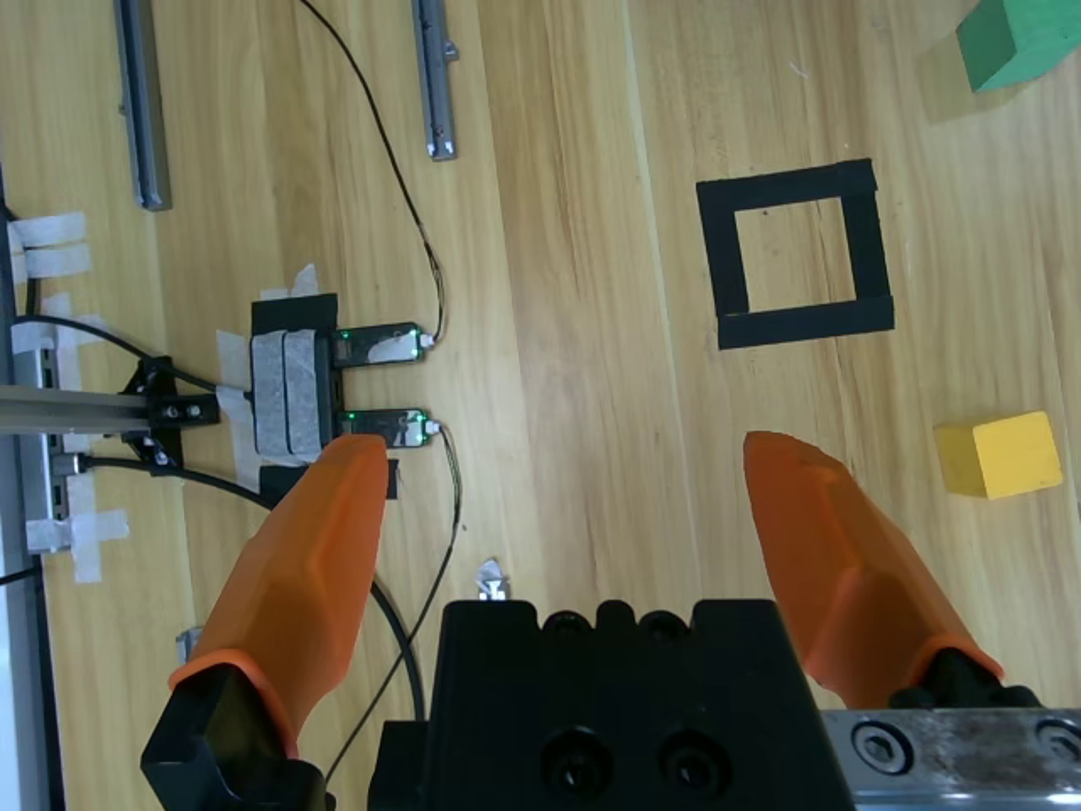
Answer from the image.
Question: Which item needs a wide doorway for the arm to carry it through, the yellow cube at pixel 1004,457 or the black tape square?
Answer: The black tape square

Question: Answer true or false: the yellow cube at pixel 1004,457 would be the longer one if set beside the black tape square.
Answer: False

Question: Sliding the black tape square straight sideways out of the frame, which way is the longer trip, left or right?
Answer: Left

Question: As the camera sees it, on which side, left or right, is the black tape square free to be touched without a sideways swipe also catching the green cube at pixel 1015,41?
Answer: Left

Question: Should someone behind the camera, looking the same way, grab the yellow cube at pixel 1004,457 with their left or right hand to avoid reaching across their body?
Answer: Right

